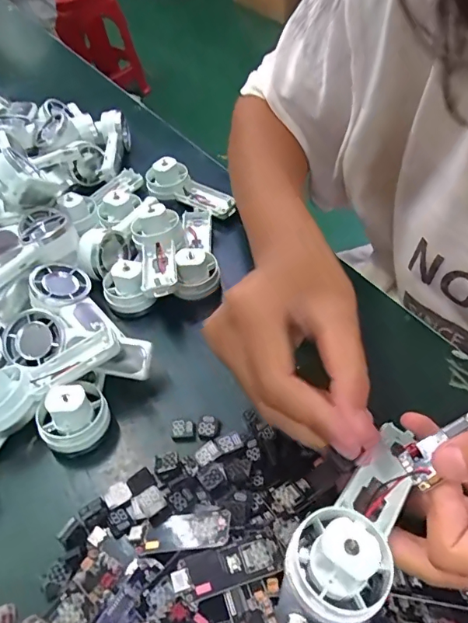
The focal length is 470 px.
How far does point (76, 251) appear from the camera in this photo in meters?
0.34

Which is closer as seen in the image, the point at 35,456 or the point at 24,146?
the point at 35,456

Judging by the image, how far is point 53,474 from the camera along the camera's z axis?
0.28 meters

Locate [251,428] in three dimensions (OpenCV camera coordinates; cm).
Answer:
(1.0, 6.9, 27.4)

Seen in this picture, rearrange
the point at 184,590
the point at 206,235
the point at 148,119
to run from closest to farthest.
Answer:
the point at 184,590 → the point at 206,235 → the point at 148,119

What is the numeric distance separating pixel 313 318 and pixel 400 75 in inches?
6.62

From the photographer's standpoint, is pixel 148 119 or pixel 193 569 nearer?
pixel 193 569

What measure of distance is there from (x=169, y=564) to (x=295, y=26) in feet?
1.17

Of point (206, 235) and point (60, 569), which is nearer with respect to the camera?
point (60, 569)

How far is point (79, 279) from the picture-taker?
13.23 inches

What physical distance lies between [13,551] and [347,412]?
207 mm

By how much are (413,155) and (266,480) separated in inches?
8.65

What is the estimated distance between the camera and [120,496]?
25.4cm

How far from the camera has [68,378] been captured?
0.27m

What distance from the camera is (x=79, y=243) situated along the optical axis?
1.135 feet

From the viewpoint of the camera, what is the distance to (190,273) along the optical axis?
13.41 inches

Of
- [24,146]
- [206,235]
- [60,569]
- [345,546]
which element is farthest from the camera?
[24,146]

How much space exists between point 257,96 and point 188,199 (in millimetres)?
103

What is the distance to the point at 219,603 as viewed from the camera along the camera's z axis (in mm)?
211

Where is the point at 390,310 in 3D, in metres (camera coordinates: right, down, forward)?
(0.110, -0.001, 0.327)

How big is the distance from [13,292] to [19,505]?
0.461 ft

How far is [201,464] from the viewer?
25.9 cm

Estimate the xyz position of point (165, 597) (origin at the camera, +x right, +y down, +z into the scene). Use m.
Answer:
(-0.030, 0.128, 0.209)
